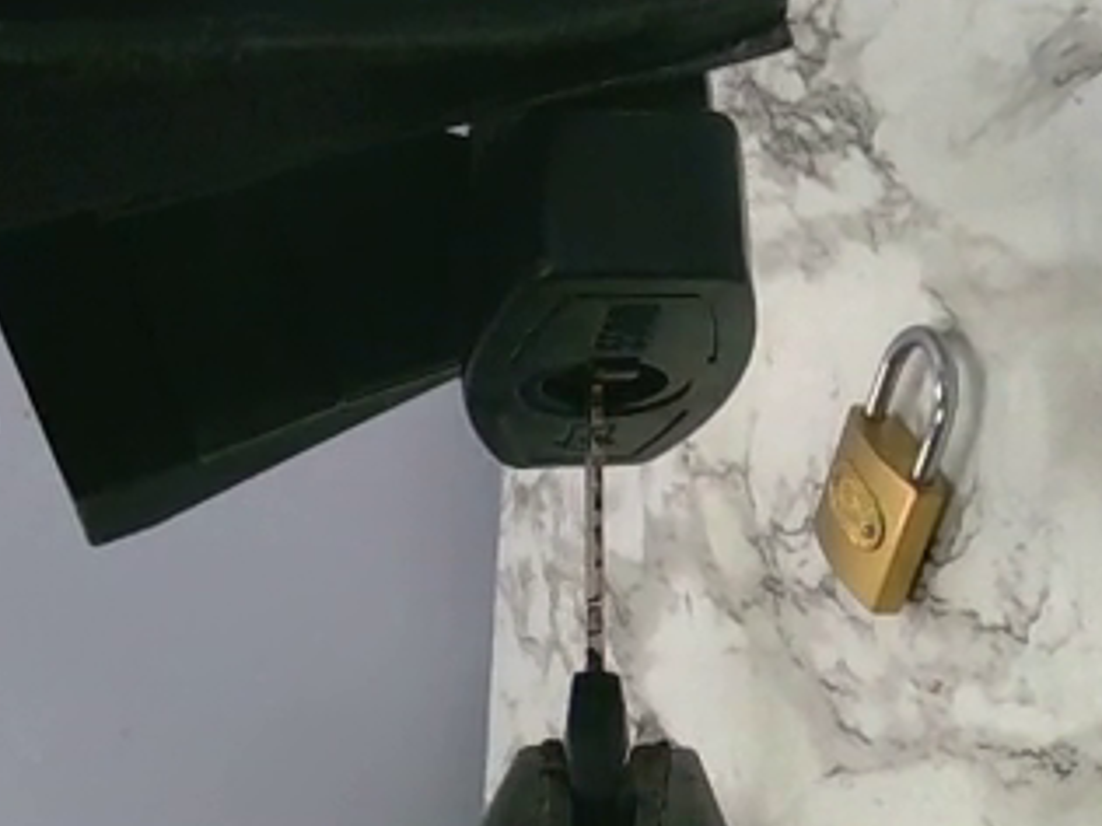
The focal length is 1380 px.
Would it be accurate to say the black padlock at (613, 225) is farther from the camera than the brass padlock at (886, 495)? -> No.
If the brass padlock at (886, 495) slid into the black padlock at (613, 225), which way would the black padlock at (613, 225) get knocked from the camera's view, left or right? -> Left.
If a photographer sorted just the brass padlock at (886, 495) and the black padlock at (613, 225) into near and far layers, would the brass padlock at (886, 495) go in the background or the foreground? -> The background.
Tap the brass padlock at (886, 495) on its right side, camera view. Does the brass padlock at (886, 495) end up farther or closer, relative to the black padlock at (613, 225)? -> Closer.
